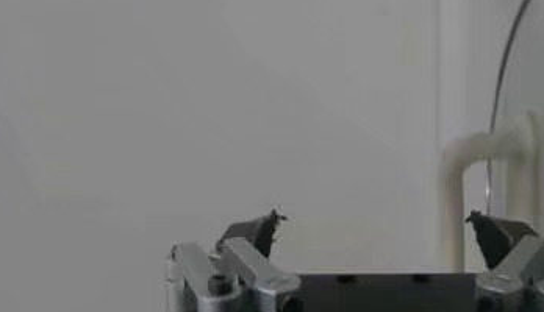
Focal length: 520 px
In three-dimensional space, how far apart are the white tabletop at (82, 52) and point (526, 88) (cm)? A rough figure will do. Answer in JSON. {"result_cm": 48}
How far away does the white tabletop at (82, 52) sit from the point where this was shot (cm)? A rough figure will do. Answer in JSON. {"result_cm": 61}
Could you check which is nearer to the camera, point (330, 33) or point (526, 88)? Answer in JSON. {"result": "point (526, 88)"}
